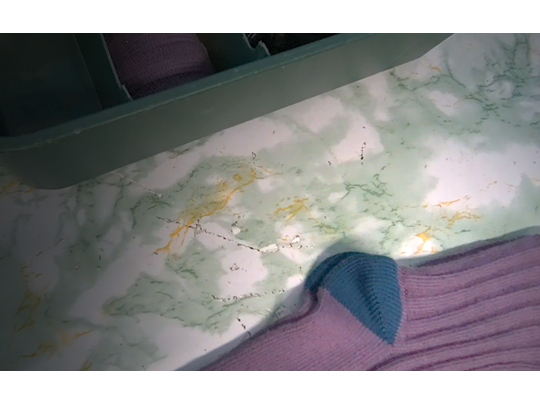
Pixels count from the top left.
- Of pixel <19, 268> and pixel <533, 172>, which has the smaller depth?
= pixel <19, 268>
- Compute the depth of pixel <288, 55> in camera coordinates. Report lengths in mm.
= 155
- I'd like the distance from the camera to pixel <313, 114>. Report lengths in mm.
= 256
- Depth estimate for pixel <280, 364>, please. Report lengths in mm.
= 204
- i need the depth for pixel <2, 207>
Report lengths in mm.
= 173
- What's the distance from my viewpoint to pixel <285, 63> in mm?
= 154
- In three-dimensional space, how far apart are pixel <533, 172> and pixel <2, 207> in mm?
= 349
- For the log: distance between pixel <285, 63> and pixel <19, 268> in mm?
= 154
